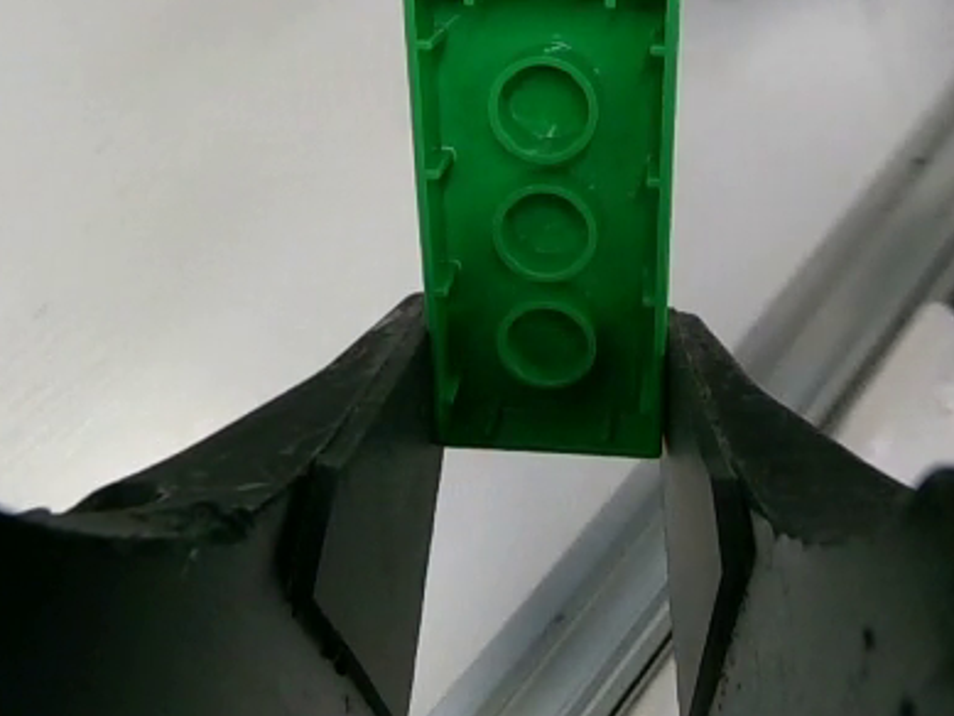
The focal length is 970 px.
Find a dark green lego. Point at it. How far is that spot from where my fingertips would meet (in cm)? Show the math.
Where the fingertips would meet: pixel (551, 325), depth ≈ 14.9 cm
Dark green lego: pixel (545, 72), depth ≈ 11.6 cm
Forward = object depth - fingertip depth = 11.6 - 14.9 = -3.3 cm
Right of the fingertips ≈ 0.1 cm
Down from the fingertips ≈ -3.4 cm
Distance = √(forward² + right² + down²) = √((-3.3)² + 0.1² + (-3.4)²) = 4.7 cm
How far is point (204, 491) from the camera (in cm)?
7.5
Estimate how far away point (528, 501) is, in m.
0.44
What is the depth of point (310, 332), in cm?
43.4
